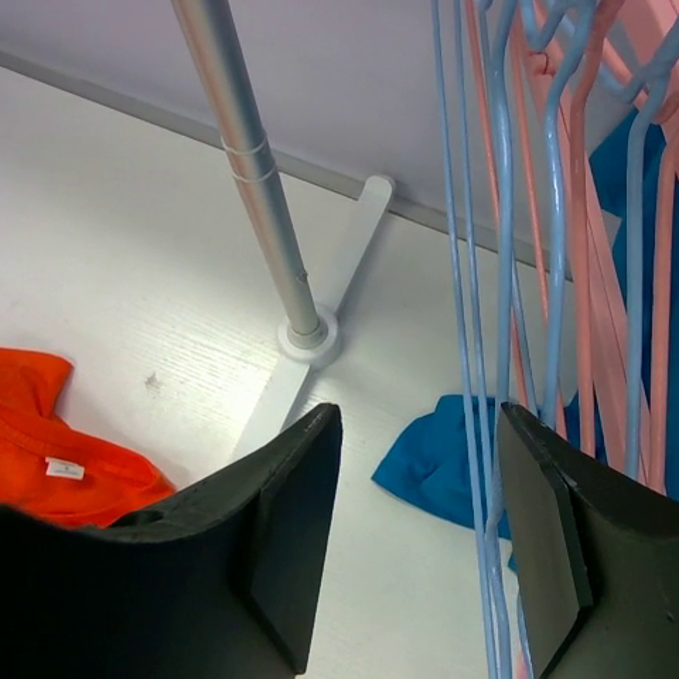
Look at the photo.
Left or right of the claw is the white label?
A) left
B) right

A)

Where's the post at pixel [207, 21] relative to the claw, left or right?
A) left
B) right

A)

how far till the fingertips are even with the post
A) 6.3 centimetres
B) 2.9 centimetres
C) 13.7 centimetres
D) 29.9 centimetres

C)

Distance from the jaw tips to the white label along the approach axis?
A) 27.5 centimetres
B) 12.7 centimetres
C) 5.9 centimetres

B)

